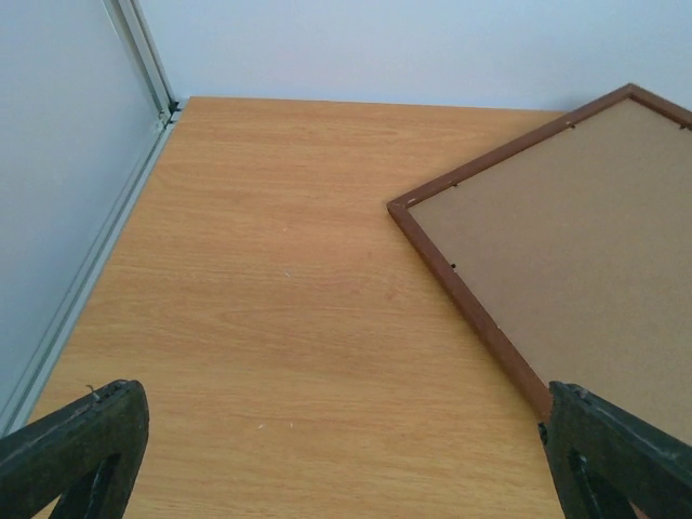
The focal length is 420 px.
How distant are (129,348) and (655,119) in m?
0.642

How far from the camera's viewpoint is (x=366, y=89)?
600 mm

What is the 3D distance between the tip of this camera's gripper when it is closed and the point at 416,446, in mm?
285

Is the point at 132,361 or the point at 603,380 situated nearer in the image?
the point at 603,380

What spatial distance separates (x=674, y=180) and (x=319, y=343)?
42.4cm

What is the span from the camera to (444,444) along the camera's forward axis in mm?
346

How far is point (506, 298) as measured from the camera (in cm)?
40.7

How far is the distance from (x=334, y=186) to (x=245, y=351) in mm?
227

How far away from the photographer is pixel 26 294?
41.5 cm

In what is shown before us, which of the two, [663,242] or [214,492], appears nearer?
[214,492]

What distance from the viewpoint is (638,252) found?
0.400 metres

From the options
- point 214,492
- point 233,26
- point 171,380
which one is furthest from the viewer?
point 233,26

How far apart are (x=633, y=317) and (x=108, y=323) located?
48.8cm

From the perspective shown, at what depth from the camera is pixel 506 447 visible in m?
0.344

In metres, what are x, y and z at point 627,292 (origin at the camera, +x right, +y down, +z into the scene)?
(0.260, 0.033, 0.382)

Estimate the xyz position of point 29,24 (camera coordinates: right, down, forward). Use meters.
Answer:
(-0.297, -0.220, 0.399)

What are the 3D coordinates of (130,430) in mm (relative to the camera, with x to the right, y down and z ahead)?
(-44, 36, 87)

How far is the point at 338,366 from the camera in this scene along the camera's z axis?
38.6 centimetres

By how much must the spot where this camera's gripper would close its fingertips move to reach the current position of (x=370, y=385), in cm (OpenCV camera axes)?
(2.4, 8.1, 28.1)

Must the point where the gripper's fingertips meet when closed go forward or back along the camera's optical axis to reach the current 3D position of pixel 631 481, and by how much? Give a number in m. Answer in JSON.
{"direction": "back", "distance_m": 0.030}

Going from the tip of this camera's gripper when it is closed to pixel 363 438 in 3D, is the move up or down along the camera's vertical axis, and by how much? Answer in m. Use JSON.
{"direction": "down", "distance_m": 0.117}

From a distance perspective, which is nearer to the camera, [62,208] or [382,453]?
[382,453]

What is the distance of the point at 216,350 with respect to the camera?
39.6 cm

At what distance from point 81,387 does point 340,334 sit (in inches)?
9.38

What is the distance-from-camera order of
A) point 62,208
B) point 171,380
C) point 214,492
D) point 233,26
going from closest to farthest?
point 214,492, point 171,380, point 62,208, point 233,26

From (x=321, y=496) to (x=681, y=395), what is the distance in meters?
0.295

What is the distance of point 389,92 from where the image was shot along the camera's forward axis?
1.973 ft
